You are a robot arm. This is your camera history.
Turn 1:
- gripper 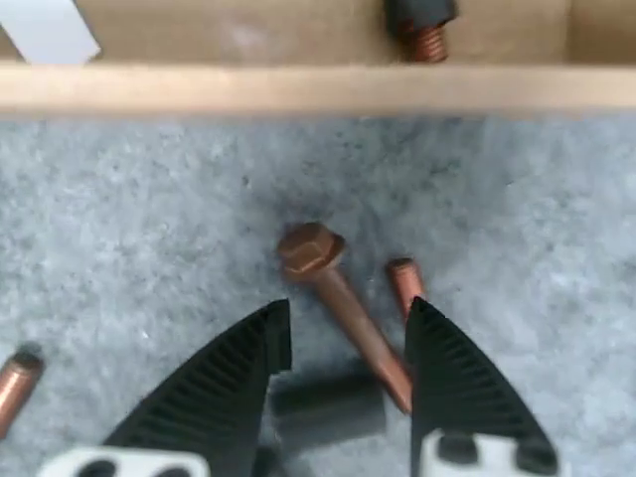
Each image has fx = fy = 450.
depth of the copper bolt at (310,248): 12.1 cm
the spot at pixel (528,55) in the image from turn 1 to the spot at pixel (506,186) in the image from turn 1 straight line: 3.9 cm
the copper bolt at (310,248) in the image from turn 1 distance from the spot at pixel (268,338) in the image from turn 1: 2.6 cm
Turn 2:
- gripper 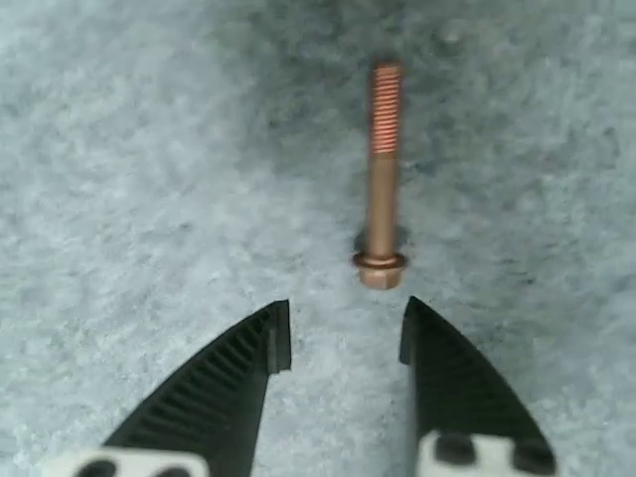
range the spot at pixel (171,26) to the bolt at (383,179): 8.3 cm
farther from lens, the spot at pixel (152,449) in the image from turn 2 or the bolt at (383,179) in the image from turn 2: the bolt at (383,179) in the image from turn 2
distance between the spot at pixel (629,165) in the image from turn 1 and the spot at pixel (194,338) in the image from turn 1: 15.3 cm
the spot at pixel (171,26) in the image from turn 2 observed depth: 14.2 cm
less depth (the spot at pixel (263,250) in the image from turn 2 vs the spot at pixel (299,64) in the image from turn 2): the spot at pixel (299,64) in the image from turn 2
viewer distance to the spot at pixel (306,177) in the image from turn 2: 15.9 cm
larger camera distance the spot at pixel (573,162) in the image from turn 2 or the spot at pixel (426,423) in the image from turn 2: the spot at pixel (573,162) in the image from turn 2
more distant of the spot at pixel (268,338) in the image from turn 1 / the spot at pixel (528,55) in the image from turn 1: the spot at pixel (528,55) in the image from turn 1
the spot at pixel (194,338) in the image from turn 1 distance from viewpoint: 13.7 cm
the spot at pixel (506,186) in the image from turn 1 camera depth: 14.4 cm
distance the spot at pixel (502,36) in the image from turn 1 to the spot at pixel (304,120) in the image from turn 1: 6.4 cm
